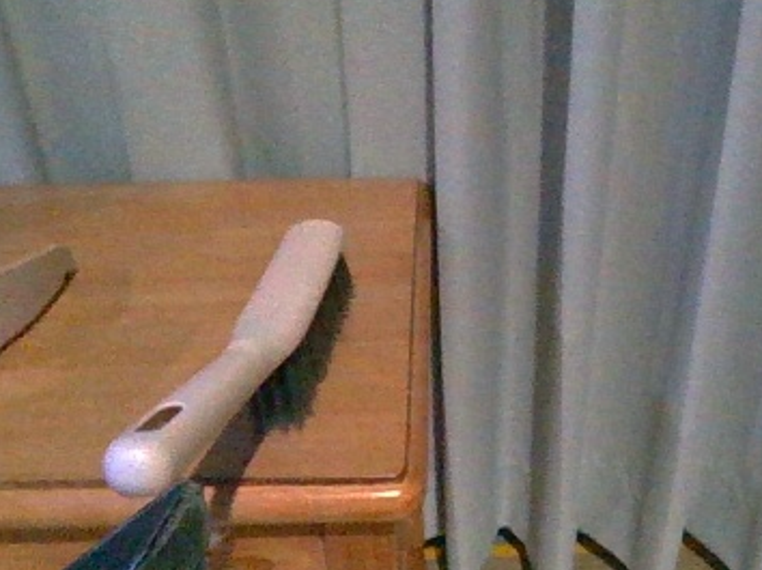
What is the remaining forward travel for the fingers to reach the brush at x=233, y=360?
0.250 m along the approach axis.
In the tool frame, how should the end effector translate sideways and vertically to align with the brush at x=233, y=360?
It's 0.120 m left and 0.138 m down.
